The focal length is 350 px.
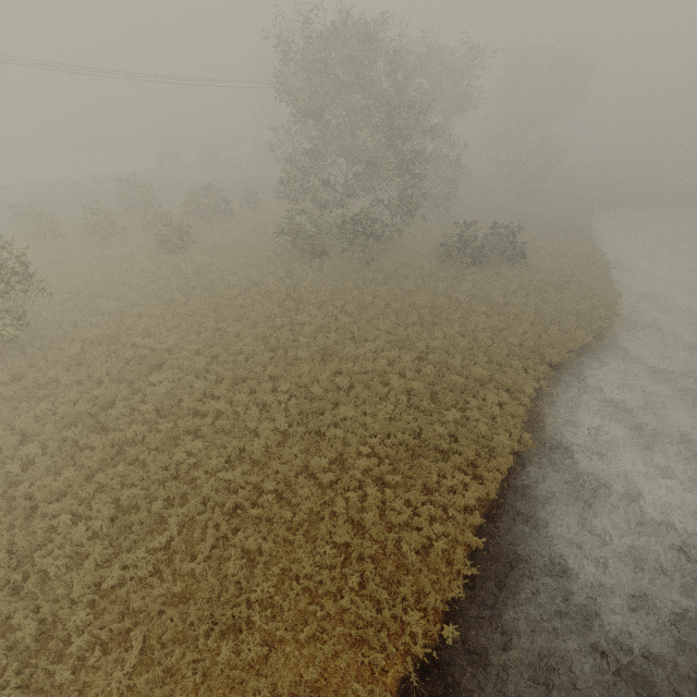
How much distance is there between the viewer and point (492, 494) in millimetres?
12398

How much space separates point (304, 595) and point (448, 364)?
12.1 metres

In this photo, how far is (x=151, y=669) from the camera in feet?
27.6

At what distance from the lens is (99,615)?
9.17 meters

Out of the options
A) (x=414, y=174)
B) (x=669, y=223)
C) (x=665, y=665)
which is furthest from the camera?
(x=669, y=223)

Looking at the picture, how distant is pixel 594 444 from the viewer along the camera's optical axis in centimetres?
1505

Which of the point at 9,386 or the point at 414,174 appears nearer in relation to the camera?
the point at 9,386

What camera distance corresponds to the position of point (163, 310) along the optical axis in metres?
20.1

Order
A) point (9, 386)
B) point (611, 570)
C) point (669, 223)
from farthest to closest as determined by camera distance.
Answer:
point (669, 223) → point (9, 386) → point (611, 570)

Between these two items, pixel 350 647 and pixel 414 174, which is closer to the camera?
pixel 350 647

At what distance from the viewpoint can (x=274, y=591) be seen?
9.85 meters

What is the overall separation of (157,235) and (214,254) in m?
4.36

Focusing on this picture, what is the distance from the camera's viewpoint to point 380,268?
26.5m

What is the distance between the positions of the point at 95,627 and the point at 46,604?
1.41 m

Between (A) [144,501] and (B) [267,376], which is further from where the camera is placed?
(B) [267,376]

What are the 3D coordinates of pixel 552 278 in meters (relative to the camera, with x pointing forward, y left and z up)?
(27.50, -16.11, 5.54)

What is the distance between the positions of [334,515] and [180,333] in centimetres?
1267

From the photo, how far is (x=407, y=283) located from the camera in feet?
83.1

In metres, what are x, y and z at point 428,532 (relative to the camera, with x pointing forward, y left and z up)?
(11.15, -2.56, -5.87)

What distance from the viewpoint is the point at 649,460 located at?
48.0 ft

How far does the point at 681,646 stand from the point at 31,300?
2388 cm
